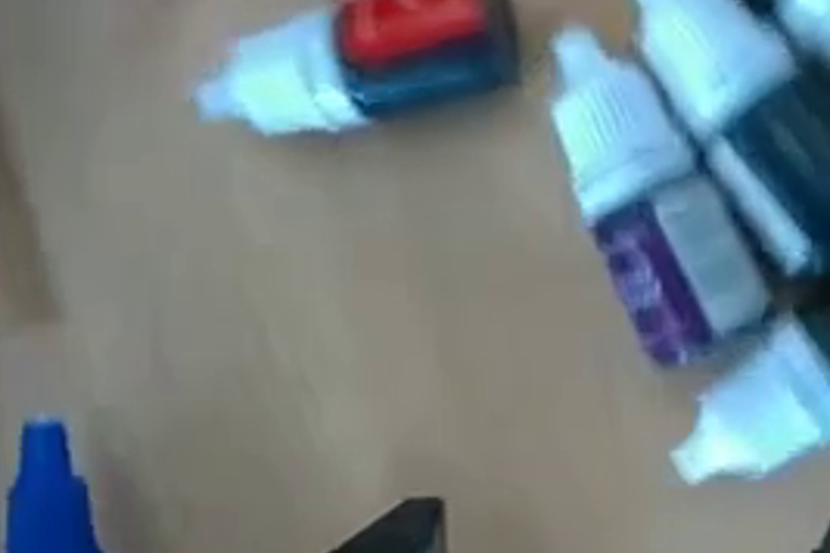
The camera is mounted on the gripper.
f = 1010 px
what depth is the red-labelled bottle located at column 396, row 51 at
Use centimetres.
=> 14.0 centimetres
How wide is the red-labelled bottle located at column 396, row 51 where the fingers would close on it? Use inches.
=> 0.7 inches
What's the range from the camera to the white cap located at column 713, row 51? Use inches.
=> 5.3 inches
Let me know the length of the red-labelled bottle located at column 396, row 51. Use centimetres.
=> 5.1 centimetres
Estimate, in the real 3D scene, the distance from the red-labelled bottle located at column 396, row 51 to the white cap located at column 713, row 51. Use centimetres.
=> 4.4 centimetres
